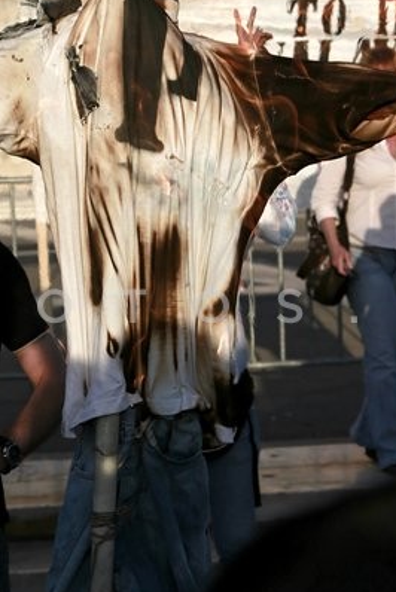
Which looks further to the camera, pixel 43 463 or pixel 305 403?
pixel 305 403

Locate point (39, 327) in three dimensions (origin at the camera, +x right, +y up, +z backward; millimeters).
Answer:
(-400, -81, -3802)

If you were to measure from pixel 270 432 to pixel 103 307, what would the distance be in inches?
230

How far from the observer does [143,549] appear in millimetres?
2830

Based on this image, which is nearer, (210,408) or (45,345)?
(210,408)

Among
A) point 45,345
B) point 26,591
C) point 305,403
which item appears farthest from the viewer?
point 305,403

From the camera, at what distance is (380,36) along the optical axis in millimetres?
7793

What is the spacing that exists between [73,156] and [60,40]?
0.70 ft

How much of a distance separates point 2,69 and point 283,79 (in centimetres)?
55

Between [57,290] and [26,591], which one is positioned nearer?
[26,591]

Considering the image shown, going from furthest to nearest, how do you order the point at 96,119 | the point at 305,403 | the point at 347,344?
the point at 347,344 > the point at 305,403 > the point at 96,119

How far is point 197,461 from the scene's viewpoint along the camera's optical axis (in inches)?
114

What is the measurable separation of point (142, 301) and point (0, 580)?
3.79 feet

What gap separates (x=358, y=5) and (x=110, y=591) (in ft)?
18.3

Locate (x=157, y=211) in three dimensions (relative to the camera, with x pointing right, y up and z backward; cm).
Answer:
(-8, 15, -277)

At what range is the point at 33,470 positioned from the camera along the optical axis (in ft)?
22.9

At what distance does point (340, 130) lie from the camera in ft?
9.65

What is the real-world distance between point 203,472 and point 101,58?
813 millimetres

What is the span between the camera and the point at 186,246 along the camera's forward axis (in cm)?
281

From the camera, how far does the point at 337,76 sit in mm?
2925

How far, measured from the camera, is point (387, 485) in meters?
0.94

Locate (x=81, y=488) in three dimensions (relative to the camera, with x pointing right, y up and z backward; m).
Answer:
(-0.22, -0.36, -2.82)

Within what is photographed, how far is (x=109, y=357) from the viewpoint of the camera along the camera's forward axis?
108 inches
